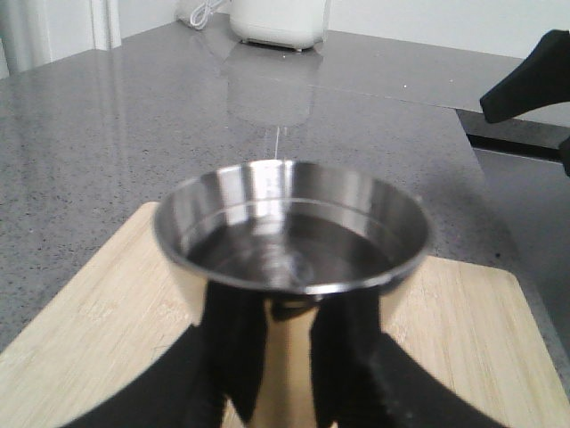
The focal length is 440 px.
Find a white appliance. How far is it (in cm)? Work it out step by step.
Position in the image: (278, 20)
Edges: (230, 25), (326, 25)
Size in pixels = 326 − 230 = 96 px
Actual size ≈ 20.6 cm
Depth = focal length × actual size / size in pixels = 440 × 20.6 / 96 = 94.4 cm
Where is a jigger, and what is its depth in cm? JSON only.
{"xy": [289, 268], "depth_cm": 9.1}
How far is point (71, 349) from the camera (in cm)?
21.6
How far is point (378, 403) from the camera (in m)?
0.069
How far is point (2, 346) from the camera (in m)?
0.232
